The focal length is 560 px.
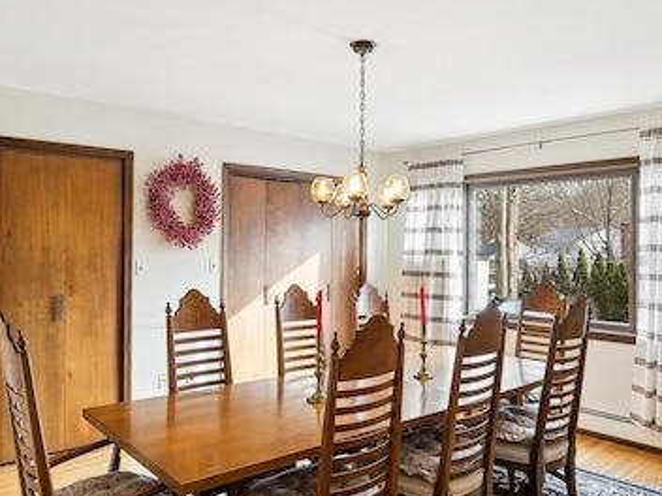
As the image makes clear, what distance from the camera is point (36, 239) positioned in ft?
12.3

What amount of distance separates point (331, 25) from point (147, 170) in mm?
2195

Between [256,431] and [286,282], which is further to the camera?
[286,282]

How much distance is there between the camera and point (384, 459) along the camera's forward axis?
6.36ft

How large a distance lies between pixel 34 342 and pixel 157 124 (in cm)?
177

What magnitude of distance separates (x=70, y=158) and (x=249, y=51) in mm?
1701

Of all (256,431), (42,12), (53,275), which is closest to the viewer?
(256,431)

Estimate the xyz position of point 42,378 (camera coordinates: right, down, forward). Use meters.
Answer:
(-1.92, 0.87, 3.80)

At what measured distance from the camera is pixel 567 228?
4536mm

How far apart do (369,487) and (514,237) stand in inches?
137

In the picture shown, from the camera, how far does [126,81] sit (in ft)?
11.6

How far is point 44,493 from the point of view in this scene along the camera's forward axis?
1.68 m

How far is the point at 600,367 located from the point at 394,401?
2.95 metres

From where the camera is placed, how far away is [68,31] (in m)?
2.71

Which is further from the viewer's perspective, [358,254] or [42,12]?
[358,254]

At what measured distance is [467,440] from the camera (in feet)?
7.41

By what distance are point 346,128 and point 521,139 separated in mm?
1489

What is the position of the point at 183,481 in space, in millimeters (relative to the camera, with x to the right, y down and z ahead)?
(-426, 678, 1639)

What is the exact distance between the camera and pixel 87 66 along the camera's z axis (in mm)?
3236

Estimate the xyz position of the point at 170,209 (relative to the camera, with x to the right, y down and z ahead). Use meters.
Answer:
(-1.20, -0.29, 4.23)

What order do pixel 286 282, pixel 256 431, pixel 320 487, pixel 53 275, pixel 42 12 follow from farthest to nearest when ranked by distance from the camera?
pixel 286 282 → pixel 53 275 → pixel 42 12 → pixel 256 431 → pixel 320 487

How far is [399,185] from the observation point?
298 centimetres

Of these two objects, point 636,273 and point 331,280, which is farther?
point 331,280
